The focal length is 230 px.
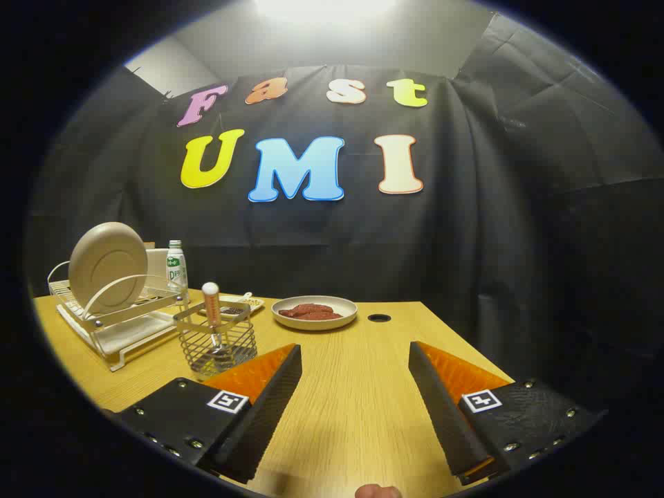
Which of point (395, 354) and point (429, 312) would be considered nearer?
point (395, 354)

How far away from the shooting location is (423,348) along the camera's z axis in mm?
123

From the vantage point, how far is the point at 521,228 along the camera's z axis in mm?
522

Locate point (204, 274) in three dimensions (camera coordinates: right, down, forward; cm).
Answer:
(-51.0, 11.0, 79.4)

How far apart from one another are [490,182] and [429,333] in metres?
0.631

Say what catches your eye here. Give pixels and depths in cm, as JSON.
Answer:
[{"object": "wooden table", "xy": [355, 414], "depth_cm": 15.8}]

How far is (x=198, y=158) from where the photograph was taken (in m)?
0.814

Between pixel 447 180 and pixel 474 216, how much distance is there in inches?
7.32

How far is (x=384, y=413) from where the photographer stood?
15.4 cm

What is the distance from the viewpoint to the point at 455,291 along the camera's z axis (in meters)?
0.686

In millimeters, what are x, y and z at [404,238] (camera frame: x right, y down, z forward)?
(250, -41, 751)

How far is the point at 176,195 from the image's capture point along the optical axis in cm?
81.3

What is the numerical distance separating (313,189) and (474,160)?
615mm

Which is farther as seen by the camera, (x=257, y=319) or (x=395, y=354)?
(x=257, y=319)

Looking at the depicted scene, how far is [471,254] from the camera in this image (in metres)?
0.660

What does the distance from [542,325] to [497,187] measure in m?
0.545

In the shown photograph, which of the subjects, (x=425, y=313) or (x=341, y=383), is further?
(x=425, y=313)

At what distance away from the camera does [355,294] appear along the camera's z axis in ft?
2.489
